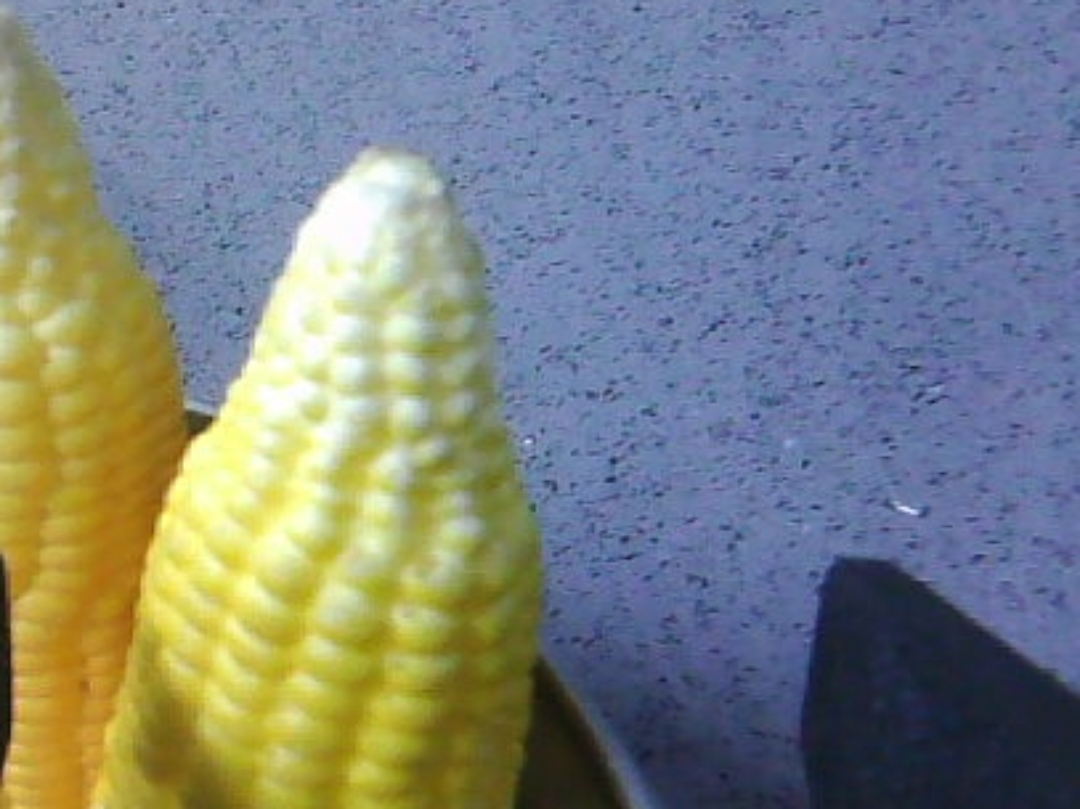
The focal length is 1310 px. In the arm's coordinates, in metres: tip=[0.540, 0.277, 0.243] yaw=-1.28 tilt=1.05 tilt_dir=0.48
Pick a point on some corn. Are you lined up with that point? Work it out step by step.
Corn: pixel (301, 807)
Where the gripper would land if lowered straight down: (425, 653)
Offset right in the image ≈ -0.015 m
Offset up in the image ≈ -0.010 m
Image right, in the arm's axes = (cos(yaw), sin(yaw)) = (cos(-1.28), sin(-1.28)) = (0.287, -0.958)
Image up, in the arm's axes = (-sin(yaw), cos(yaw)) = (0.958, 0.287)
Move = offset right × image right + offset up × image up = -0.015 × (0.287, -0.958) + (-0.010) × (0.958, 0.287) = (-0.014, 0.011) m
Target = tip + move = (0.540, 0.277) + (-0.014, 0.011) = (0.526, 0.288) m
Distance to move = √((-0.014)² + 0.011²) = 0.018 m
Lined up (within 0.02 m)? 0.018 < 0.02, so yes
